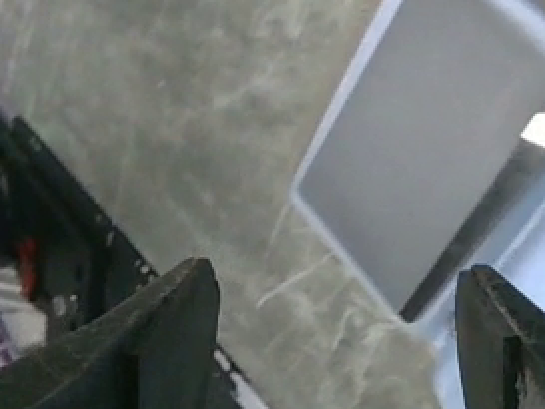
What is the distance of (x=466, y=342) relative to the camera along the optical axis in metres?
0.13

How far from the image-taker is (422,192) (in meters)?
0.22

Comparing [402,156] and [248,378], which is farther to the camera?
[248,378]

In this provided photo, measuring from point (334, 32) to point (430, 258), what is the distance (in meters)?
0.07

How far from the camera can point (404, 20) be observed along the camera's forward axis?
212 mm

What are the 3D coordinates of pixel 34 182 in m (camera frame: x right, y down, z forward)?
(-0.119, -0.011, 0.415)

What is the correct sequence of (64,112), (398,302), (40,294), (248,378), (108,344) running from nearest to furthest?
(108,344) → (398,302) → (248,378) → (64,112) → (40,294)

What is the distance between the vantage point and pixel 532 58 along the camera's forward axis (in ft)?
0.59

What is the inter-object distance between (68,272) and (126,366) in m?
0.31

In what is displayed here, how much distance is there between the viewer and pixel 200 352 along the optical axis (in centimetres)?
13.4

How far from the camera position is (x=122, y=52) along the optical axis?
34.2 centimetres

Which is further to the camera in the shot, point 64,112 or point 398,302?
point 64,112

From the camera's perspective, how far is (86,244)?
0.38 m

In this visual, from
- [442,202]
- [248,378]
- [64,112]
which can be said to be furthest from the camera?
[64,112]

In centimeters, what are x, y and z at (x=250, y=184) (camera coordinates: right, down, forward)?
(-0.7, -0.7, 28.3)

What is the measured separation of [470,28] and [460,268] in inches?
2.52

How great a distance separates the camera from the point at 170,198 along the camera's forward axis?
330 mm

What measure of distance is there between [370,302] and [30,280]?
0.799 ft

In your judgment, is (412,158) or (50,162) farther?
(50,162)

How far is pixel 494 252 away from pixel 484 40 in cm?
5.4

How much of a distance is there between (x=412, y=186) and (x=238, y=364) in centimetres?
12.4

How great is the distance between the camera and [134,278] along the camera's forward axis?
0.36 metres

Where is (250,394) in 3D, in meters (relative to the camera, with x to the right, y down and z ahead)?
(-0.008, 0.072, 0.306)
